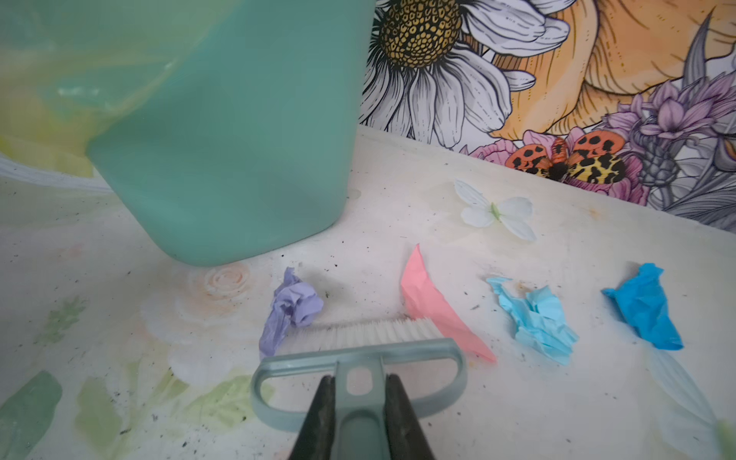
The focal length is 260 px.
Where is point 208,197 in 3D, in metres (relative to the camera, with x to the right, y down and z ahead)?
(-0.102, -0.028, 0.173)

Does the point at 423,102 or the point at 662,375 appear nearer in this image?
the point at 662,375

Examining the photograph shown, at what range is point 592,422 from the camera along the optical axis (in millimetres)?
186

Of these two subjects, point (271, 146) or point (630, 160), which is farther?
point (630, 160)

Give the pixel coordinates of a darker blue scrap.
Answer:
[645, 311]

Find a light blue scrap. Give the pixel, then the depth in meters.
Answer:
(534, 318), 0.210 meters

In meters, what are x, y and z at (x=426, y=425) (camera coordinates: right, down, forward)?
(0.044, 0.115, 0.173)

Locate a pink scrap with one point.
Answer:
(434,311)

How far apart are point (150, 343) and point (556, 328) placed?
30.8 cm

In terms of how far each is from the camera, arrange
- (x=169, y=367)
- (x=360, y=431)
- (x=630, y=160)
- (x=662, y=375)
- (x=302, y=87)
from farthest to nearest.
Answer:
1. (x=630, y=160)
2. (x=662, y=375)
3. (x=169, y=367)
4. (x=302, y=87)
5. (x=360, y=431)

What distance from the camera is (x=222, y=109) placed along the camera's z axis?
136mm

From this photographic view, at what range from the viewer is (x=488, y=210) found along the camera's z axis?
32.4 cm

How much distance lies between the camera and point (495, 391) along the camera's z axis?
191mm

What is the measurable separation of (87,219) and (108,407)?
0.595 ft

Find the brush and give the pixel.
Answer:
(358, 346)

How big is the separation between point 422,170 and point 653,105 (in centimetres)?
27.9

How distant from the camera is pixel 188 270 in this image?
0.223m

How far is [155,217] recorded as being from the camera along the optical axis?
0.574ft

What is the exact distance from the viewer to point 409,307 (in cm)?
22.4

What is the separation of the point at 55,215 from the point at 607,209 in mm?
643

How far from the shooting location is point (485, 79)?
13.73 inches

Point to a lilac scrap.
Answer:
(292, 309)
